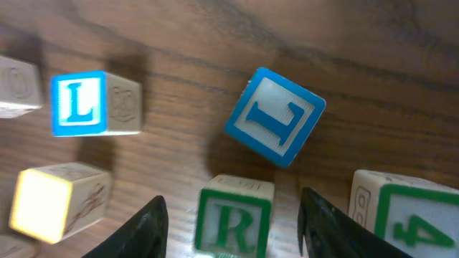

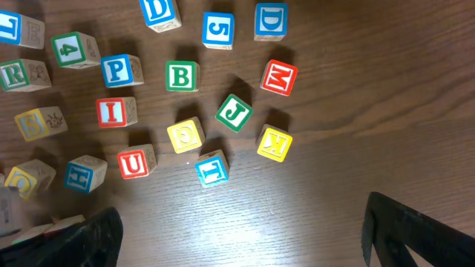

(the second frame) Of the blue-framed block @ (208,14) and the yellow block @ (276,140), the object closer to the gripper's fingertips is the yellow block.
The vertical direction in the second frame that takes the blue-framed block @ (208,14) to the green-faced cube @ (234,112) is down.
